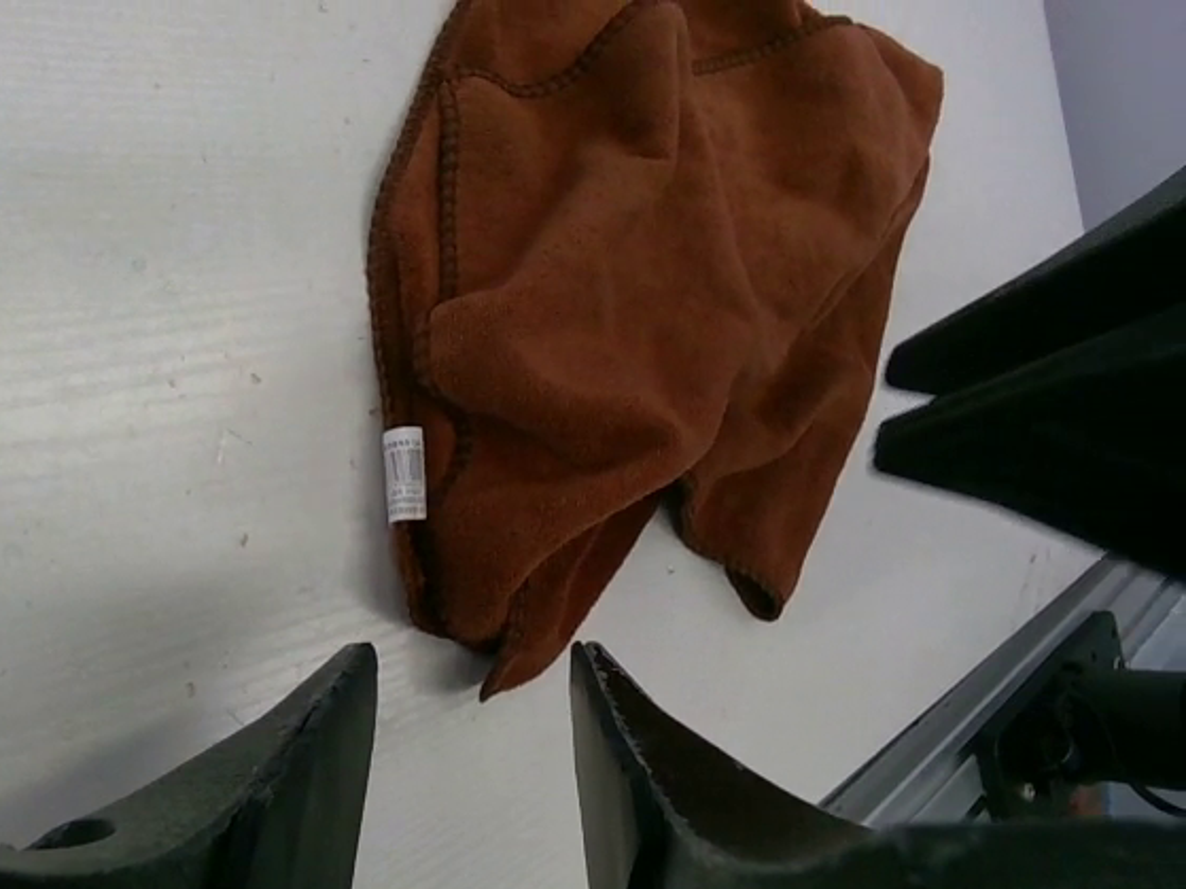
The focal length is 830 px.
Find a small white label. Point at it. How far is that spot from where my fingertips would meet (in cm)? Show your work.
Where the fingertips would meet: at (475, 652), depth ≈ 14.8 cm
Small white label: at (406, 476), depth ≈ 21.4 cm
Forward = object depth - fingertip depth = 21.4 - 14.8 = 6.6 cm
Right of the fingertips ≈ -2.1 cm
Down from the fingertips ≈ -3.5 cm
Distance = √(forward² + right² + down²) = √(6.6² + (-2.1)² + (-3.5)²) = 7.8 cm
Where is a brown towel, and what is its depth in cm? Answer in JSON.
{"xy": [646, 206], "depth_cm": 24.7}
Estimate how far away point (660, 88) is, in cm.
24.5
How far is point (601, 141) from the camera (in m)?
0.249
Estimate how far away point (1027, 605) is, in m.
0.478
